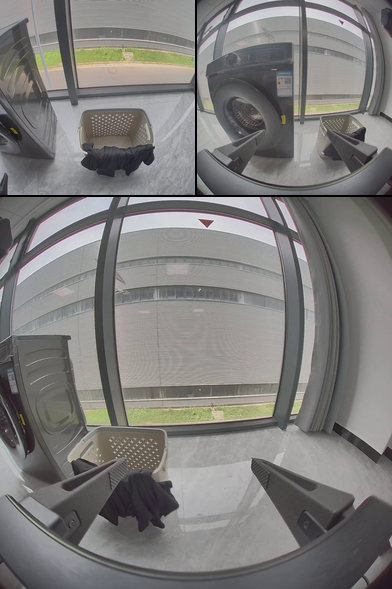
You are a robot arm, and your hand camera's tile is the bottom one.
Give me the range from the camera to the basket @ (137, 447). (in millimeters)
That's 583 mm.

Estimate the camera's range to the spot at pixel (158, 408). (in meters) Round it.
The depth is 1.06 m.

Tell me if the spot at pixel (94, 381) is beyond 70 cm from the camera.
yes

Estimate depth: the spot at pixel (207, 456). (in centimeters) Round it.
I'd say 86 cm.

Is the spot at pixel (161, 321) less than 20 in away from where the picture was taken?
no

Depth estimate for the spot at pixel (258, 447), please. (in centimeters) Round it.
The depth is 93 cm.

